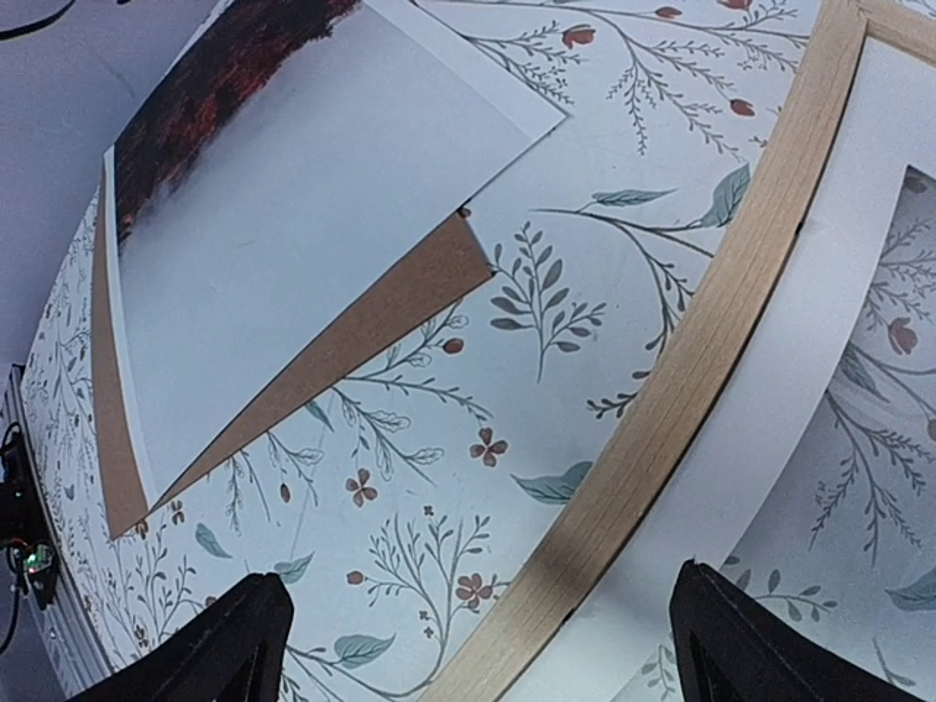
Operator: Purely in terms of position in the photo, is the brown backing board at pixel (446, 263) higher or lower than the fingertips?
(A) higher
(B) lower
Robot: (A)
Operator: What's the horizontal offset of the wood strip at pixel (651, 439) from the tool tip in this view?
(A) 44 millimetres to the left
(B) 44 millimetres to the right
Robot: (B)
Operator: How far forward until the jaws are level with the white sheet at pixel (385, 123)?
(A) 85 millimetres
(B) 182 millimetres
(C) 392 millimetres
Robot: (B)
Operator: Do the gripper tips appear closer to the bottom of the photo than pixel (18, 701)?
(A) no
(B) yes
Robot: (A)
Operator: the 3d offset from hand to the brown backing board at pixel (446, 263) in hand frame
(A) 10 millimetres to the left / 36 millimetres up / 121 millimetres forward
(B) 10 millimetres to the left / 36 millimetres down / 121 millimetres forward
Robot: (A)
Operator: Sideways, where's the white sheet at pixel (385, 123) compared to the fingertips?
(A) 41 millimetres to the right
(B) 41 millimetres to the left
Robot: (B)
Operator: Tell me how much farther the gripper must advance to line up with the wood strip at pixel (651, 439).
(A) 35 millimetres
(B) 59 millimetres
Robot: (A)
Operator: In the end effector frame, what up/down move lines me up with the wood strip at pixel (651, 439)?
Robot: 16 millimetres up
